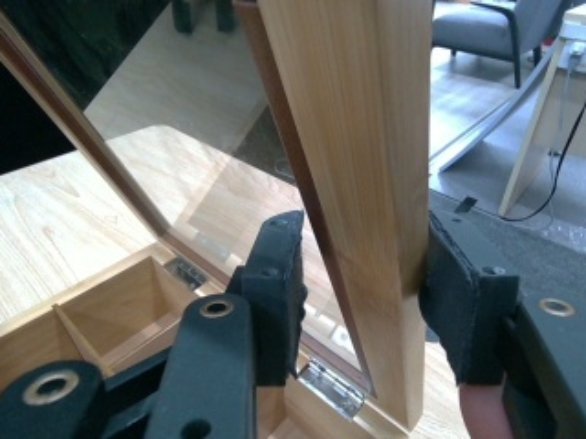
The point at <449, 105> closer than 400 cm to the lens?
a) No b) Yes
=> b)
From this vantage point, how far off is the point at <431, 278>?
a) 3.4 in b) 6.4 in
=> a)
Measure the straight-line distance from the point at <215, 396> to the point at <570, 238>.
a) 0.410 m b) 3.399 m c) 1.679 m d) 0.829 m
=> c)
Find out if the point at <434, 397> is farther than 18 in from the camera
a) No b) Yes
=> a)
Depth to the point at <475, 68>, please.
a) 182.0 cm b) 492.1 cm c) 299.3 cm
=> c)
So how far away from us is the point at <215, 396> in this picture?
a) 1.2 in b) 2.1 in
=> b)
